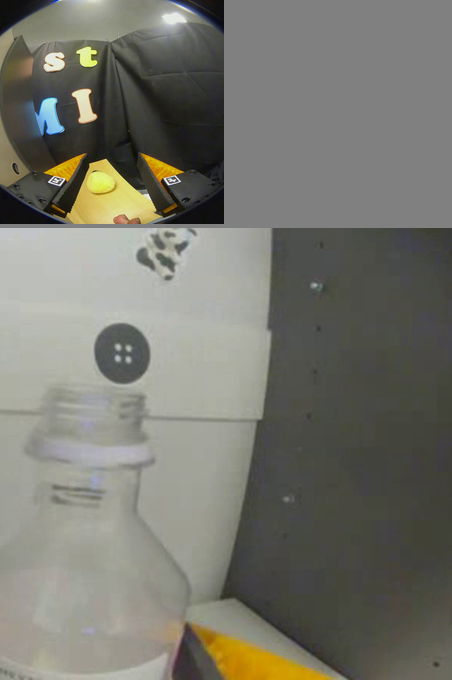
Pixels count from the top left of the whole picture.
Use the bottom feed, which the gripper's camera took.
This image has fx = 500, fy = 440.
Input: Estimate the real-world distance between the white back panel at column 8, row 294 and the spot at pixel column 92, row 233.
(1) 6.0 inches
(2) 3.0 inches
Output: 2
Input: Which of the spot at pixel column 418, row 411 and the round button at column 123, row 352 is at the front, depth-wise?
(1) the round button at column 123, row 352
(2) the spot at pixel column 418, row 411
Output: 2
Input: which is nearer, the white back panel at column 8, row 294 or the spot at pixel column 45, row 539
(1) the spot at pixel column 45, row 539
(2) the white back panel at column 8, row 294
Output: 1
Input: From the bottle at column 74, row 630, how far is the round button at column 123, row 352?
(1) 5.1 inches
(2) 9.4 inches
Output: 2
